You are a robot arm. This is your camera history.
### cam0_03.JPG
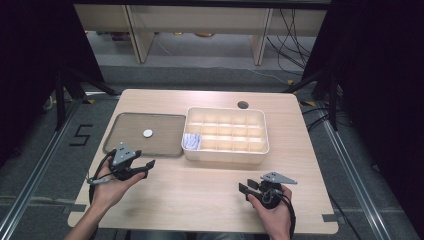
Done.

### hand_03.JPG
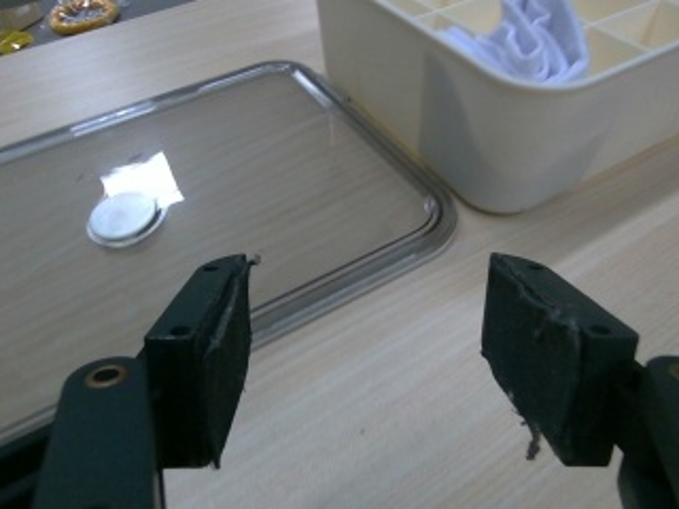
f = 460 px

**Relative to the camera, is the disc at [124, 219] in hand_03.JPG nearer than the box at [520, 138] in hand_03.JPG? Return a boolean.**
false

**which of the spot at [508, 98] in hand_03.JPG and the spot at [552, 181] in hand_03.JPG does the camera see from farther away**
spot at [552, 181] in hand_03.JPG

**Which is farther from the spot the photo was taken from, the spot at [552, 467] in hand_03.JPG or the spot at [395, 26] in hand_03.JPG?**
spot at [395, 26] in hand_03.JPG

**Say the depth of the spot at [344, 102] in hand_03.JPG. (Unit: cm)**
30.1

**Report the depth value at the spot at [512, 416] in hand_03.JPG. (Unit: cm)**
17.1

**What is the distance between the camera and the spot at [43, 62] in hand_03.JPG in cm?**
35.1

